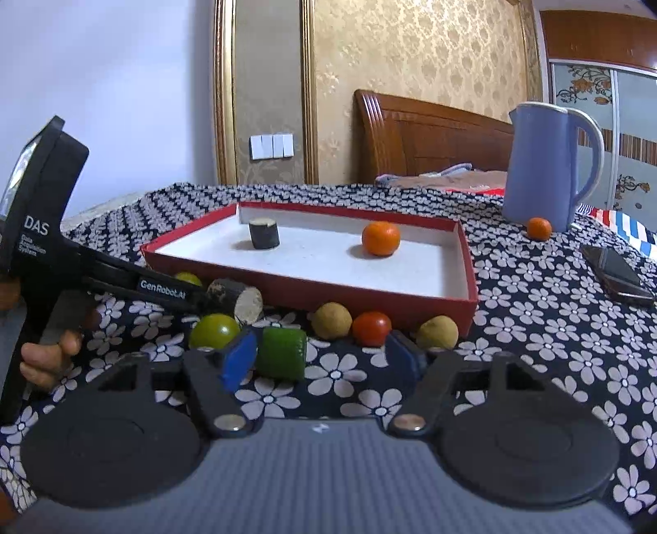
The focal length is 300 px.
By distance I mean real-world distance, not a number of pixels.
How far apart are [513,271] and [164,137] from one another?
1.172m

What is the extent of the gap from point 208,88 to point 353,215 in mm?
973

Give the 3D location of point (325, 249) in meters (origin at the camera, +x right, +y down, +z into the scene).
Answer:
(0.008, -0.013, 0.362)

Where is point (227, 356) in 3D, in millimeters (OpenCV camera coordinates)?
(-30, 32, 95)

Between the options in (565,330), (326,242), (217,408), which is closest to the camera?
(217,408)

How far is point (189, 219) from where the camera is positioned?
524 mm

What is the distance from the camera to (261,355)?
0.550 feet

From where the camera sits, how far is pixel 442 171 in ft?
4.810

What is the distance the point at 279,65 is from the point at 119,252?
3.305ft

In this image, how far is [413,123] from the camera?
138.8cm

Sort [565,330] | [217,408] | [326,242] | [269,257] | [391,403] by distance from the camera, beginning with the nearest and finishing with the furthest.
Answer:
[217,408], [391,403], [565,330], [269,257], [326,242]

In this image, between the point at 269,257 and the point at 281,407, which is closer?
the point at 281,407

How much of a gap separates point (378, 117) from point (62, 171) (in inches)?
53.82

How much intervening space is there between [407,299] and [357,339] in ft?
0.146

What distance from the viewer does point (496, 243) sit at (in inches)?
13.98

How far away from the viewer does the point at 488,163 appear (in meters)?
1.734

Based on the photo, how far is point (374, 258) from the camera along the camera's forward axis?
335 millimetres

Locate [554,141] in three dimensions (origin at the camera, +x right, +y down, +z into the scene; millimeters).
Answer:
(411, -207, 388)

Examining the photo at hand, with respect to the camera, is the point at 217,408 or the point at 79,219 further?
the point at 79,219

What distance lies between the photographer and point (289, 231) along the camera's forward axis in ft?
1.370

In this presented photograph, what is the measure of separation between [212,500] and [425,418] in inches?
1.81

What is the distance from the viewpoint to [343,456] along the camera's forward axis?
0.156ft
